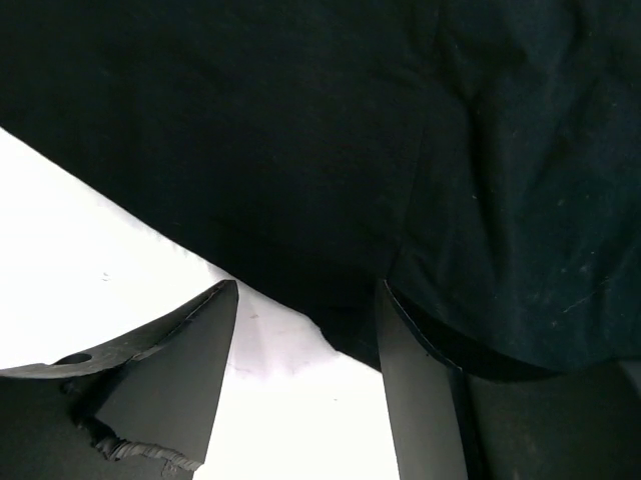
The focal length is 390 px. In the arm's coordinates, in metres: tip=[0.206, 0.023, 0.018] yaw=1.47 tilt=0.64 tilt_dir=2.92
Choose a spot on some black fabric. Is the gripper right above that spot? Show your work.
Black fabric: pixel (328, 147)
Spot straight below the gripper: (303, 282)
Error right in the picture ≈ 0.009 m
Error up in the picture ≈ 0.053 m
Picture right, in the arm's axes = (cos(yaw), sin(yaw)) = (cos(1.47), sin(1.47)) = (0.101, 0.995)
Picture up, in the arm's axes = (-sin(yaw), cos(yaw)) = (-0.995, 0.101)
Move = error right * picture right + error up * picture up = 0.009 * (0.101, 0.995) + 0.053 * (-0.995, 0.101) = (-0.052, 0.014) m
New position = tip + move = (0.206, 0.023) + (-0.052, 0.014) = (0.154, 0.037) m
Distance to move = sqrt((-0.052)^2 + 0.014^2) = 0.054 m
Lined up (within 0.02 m)? 0.054 >= 0.02, so no
